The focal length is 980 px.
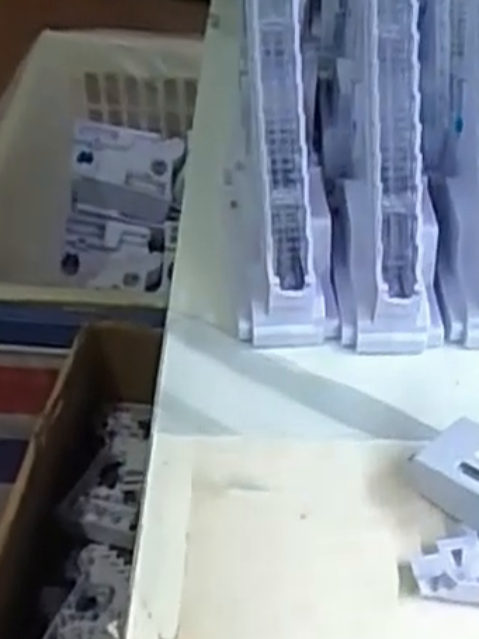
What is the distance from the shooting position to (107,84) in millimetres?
1456

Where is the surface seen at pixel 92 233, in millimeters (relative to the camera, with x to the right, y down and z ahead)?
(-203, -117, 1405)

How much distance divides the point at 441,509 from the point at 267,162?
0.627ft

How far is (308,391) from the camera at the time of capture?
1.585 ft

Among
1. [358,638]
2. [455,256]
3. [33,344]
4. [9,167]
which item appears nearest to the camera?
[358,638]

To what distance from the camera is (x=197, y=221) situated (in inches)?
23.64

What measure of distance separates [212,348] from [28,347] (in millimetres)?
554

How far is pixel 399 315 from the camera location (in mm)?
486

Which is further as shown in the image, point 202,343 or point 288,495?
point 202,343

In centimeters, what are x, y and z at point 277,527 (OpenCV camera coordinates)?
(1.6, 9.0, 42.0)

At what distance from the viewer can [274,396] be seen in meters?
0.480

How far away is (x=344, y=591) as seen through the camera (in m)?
0.395

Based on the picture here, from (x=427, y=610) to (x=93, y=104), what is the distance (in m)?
1.215

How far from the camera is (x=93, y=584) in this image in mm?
878

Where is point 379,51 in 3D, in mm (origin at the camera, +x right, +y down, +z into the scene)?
(70, -132, 494)

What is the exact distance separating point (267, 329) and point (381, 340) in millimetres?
58

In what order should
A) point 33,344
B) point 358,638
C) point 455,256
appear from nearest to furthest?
point 358,638, point 455,256, point 33,344

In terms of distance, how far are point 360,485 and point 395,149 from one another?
0.172 meters

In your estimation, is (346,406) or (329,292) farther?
(329,292)

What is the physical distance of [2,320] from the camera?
100.2 centimetres

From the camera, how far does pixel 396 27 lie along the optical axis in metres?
0.491

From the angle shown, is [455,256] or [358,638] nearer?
[358,638]

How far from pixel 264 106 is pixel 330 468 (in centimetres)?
18.6
